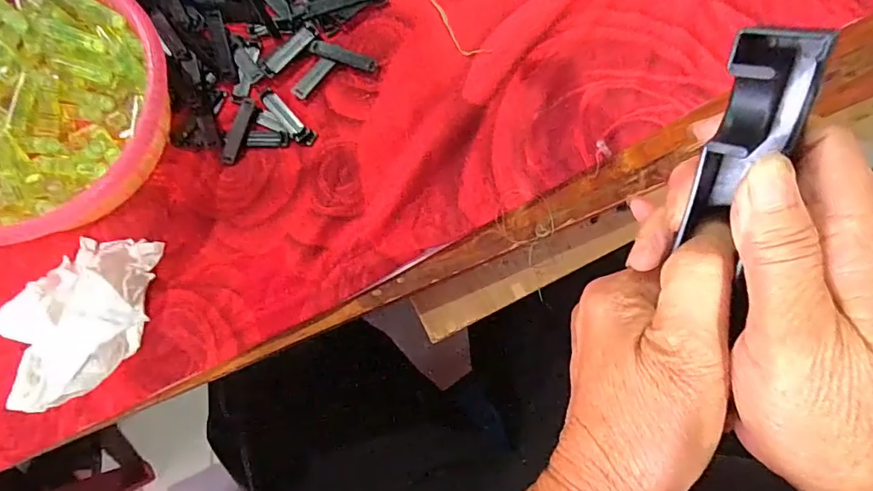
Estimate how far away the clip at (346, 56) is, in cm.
33.5
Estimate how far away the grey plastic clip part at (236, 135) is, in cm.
32.4
